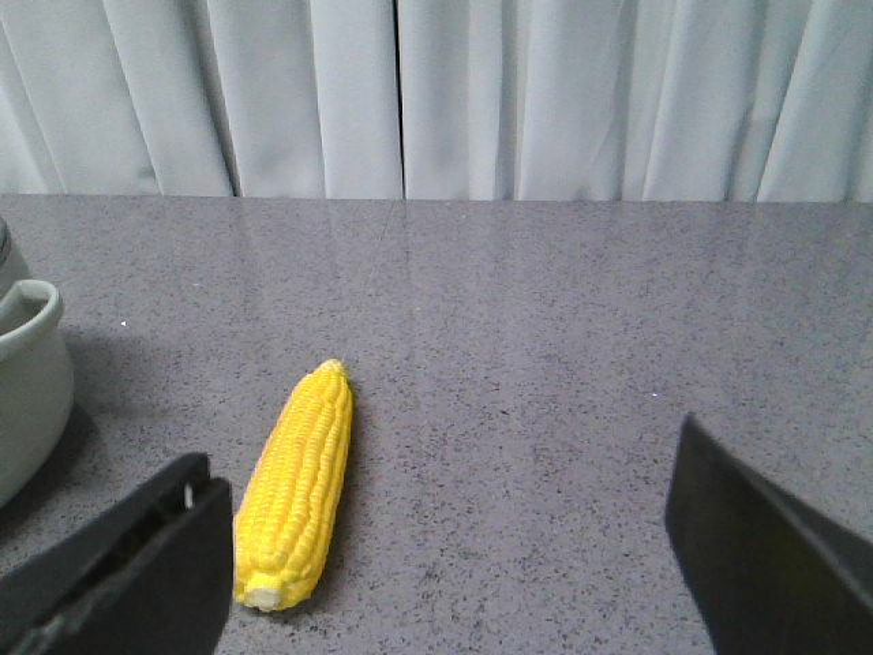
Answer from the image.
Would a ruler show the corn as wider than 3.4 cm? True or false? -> True
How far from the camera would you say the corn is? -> About 32.7 cm
